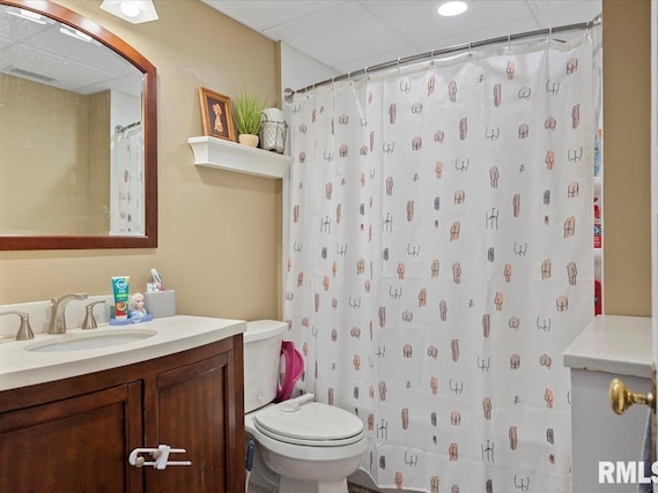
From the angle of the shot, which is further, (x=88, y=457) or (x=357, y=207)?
(x=357, y=207)

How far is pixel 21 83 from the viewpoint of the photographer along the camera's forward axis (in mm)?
1604

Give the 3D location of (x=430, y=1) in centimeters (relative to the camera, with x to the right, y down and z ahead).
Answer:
(46, -110, 216)

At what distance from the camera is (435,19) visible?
7.62ft

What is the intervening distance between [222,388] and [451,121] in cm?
143

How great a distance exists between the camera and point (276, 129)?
97.4 inches

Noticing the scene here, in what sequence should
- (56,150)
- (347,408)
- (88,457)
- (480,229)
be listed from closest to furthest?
(88,457)
(56,150)
(480,229)
(347,408)

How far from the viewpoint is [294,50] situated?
2.73 m

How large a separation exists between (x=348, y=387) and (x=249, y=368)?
1.77 feet

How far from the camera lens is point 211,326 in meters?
1.62

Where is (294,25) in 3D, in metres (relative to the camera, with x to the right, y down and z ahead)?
(-0.18, -1.12, 2.44)

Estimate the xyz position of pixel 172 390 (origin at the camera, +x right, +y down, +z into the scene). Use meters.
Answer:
(-0.46, 0.42, 1.40)

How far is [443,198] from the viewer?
6.90ft

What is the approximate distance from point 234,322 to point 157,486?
55cm

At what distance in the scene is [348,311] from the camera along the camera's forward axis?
7.87 ft

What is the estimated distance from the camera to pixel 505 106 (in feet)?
6.44

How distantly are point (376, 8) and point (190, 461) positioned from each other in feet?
6.67

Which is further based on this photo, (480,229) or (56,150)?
(480,229)

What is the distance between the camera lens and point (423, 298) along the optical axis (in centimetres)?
215

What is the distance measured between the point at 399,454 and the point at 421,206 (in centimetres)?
114

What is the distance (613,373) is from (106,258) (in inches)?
66.3

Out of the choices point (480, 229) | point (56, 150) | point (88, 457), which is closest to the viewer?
point (88, 457)
